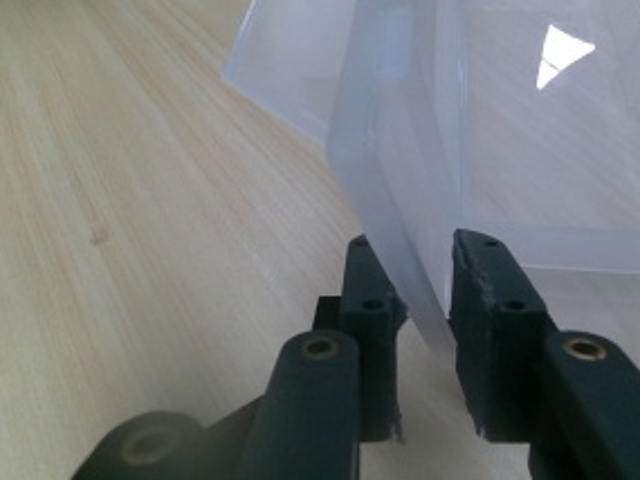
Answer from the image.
1. Of the surface at (468, 451) and the tray at (589, 185), which has the smaller depth?
surface at (468, 451)
2. Of the surface at (81, 25) and the surface at (223, 326), which has the smaller depth?
surface at (223, 326)
3. Of the surface at (84, 32) and the surface at (535, 259), which has the smaller depth?
surface at (535, 259)
4. How far does the surface at (165, 57) lie from the point of view of this shot? (in centimeters) Just the number.
22.1
5. How far does the surface at (55, 88) lie from the point of view of this shot? (in centimeters) Just the number.
21.6
6. I want to know how far the surface at (84, 32) is from the tray at (589, 185). (in centimeters) Just the number.
23.0
